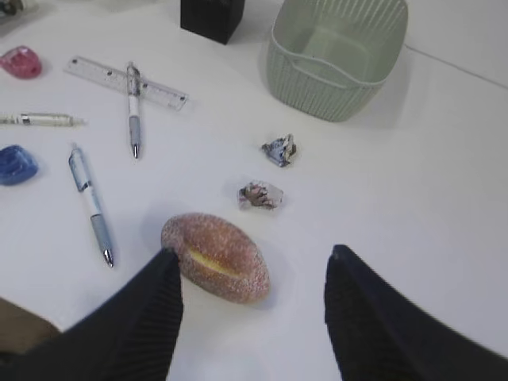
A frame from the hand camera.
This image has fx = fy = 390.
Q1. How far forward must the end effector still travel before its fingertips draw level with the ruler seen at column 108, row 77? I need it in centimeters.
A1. 40.1 cm

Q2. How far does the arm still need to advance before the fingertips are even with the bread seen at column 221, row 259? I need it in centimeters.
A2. 17.6 cm

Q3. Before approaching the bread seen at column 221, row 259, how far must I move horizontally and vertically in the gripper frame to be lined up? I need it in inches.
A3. left by 0.9 in and down by 5.2 in

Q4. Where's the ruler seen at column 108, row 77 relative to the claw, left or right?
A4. left

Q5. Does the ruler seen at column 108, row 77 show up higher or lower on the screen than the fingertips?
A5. higher

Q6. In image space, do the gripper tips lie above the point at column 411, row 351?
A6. yes

